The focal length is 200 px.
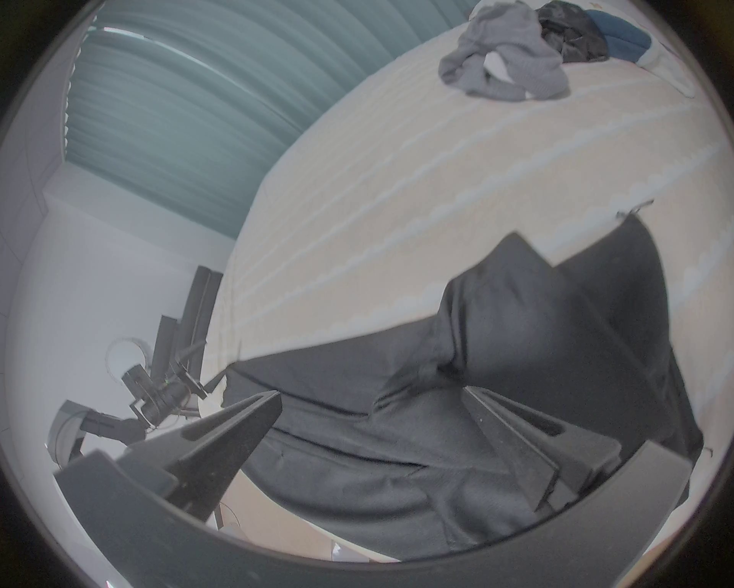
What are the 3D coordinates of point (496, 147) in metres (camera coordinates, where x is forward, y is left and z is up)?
(0.154, -0.136, 0.154)

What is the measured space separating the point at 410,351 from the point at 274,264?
1.226 feet

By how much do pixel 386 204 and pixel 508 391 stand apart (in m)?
0.23

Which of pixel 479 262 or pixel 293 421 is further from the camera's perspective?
pixel 293 421

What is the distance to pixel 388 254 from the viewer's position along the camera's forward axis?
8.04 inches

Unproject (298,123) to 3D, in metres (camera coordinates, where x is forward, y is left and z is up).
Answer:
(1.059, 0.467, 1.184)

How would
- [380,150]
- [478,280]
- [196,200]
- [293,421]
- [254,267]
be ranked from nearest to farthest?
[478,280] → [293,421] → [380,150] → [254,267] → [196,200]

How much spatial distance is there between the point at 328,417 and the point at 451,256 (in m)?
0.19

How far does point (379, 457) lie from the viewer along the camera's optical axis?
13.1cm

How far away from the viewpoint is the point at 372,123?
1.171 feet

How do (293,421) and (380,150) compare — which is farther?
(380,150)

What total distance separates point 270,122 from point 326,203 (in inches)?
54.35

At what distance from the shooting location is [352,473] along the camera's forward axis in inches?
5.41

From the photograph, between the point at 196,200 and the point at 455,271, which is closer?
the point at 455,271

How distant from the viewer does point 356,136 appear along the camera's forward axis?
1.250 feet

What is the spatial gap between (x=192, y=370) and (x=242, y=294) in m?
1.72

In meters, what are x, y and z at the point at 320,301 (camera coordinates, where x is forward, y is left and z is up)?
(0.255, 0.060, -0.008)

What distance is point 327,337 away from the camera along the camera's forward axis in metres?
0.22

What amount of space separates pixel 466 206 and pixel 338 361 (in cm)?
19.5

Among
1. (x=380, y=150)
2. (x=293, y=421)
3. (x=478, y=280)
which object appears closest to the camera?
(x=478, y=280)

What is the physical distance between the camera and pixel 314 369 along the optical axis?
21.3 cm

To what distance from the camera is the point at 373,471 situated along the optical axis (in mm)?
128

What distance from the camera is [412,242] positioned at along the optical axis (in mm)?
189
